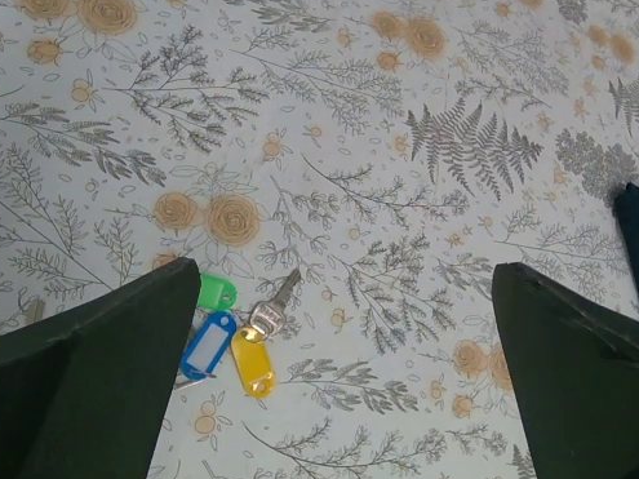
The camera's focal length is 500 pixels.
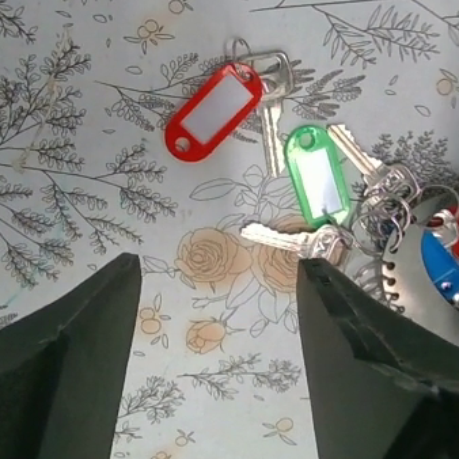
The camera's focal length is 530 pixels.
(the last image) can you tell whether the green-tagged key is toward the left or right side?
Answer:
right
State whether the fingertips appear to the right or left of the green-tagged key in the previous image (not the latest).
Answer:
right
